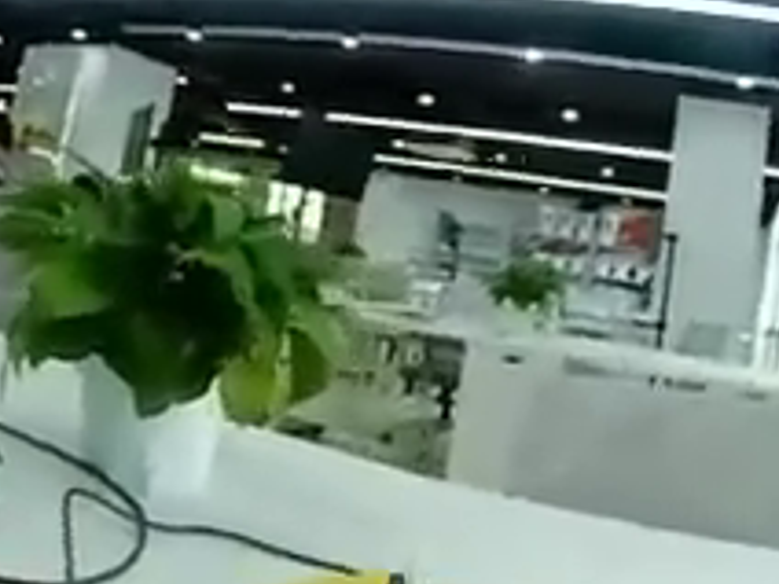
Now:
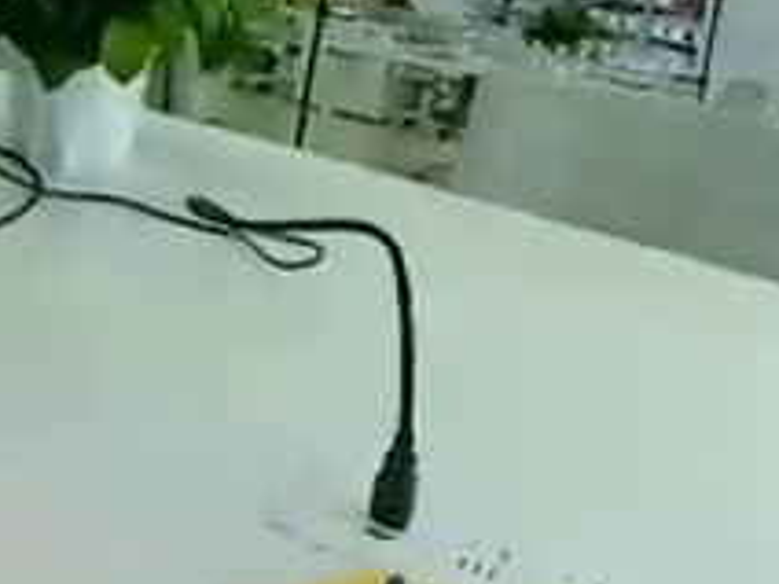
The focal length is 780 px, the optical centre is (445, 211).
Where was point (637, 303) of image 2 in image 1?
out of view
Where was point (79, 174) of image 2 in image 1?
[173, 501]
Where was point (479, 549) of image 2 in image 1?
out of view
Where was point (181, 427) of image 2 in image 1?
out of view
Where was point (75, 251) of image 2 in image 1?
out of view
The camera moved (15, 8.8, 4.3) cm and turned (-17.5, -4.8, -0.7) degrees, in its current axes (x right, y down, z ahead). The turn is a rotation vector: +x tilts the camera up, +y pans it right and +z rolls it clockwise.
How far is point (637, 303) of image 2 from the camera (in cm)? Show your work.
In image 1: out of view, so can't triangulate
Depth by eye ≈ 62.6 cm
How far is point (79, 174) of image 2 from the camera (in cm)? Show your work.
In image 1: (173, 501)
Lens distortion: too large to triangulate
Depth by eye ≈ 70.1 cm
